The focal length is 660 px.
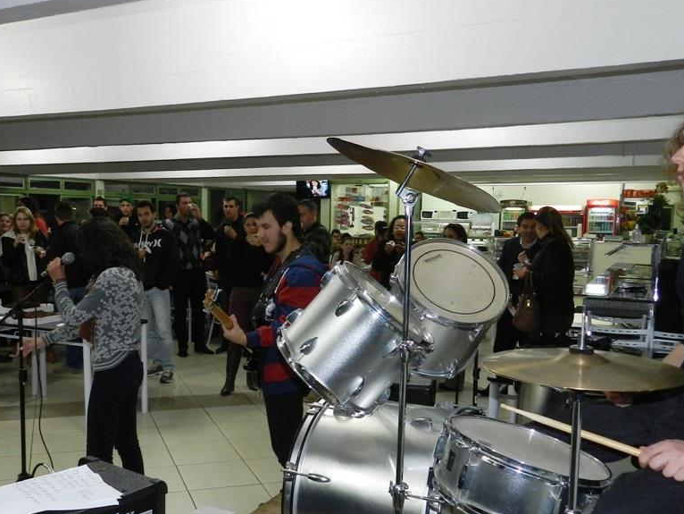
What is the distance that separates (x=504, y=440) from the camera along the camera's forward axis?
2.14 meters

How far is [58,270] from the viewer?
3.16 meters

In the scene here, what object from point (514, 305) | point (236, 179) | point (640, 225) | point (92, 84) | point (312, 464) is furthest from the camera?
point (236, 179)

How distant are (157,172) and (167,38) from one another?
895 centimetres

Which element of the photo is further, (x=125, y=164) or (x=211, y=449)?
(x=125, y=164)

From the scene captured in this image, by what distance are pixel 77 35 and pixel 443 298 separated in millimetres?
3072

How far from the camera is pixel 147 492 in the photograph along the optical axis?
6.00 feet

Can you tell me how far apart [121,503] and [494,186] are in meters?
14.0

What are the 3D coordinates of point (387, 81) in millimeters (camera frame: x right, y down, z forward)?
(228, -905, 3578)

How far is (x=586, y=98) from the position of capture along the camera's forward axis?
4.43 m

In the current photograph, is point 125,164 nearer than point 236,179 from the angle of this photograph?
Yes

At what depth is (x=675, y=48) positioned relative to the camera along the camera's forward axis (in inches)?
123

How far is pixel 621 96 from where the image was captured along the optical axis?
437cm

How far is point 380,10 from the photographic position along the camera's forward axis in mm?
3587

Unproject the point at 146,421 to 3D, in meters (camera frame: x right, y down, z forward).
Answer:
(-1.52, 1.28, 4.99)

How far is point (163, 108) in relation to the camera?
13.8ft

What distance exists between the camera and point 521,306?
5570 mm

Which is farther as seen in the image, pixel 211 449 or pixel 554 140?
pixel 554 140

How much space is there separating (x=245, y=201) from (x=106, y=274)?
686 inches

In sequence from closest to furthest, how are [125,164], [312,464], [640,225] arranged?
1. [312,464]
2. [640,225]
3. [125,164]

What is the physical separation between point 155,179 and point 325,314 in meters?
12.9

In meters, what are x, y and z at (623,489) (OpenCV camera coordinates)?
(0.72, 0.60, 1.77)

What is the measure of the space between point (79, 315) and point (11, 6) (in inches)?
53.2
